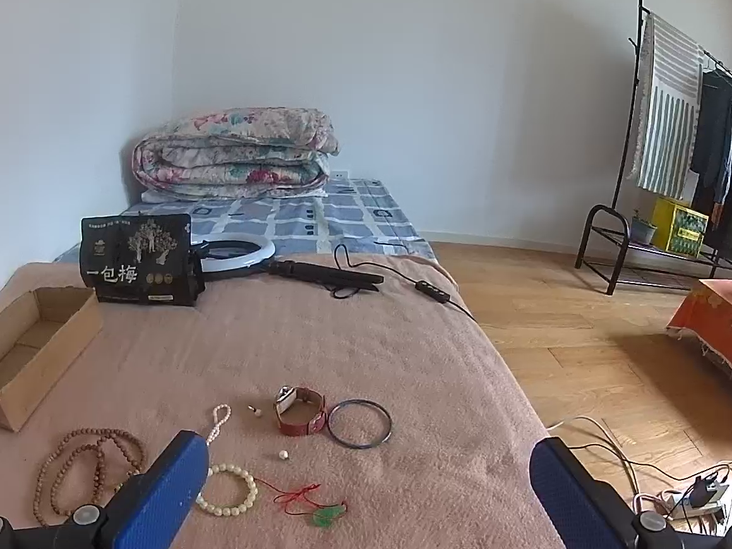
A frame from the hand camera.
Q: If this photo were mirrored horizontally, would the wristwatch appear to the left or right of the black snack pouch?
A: left
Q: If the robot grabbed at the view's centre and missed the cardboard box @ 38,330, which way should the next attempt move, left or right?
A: left
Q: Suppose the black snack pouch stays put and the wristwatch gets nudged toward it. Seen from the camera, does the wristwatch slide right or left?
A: left
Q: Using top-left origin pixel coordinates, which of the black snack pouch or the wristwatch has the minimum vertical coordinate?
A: the black snack pouch
